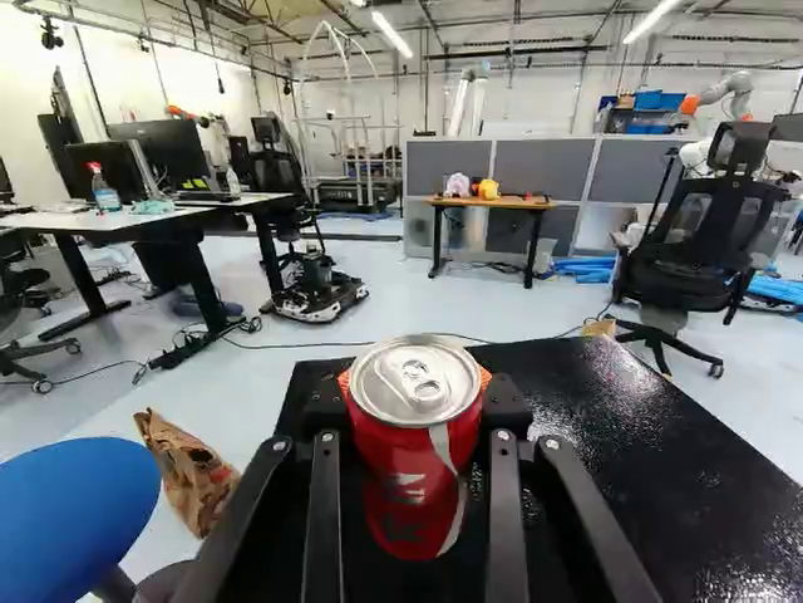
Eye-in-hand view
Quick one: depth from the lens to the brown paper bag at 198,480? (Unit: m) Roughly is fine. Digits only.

0.84

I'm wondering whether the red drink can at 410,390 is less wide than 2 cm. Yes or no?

no

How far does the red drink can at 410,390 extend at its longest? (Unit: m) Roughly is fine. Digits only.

0.12

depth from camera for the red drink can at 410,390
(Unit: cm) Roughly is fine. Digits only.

13

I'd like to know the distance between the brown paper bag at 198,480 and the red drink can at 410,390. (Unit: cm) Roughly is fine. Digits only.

103

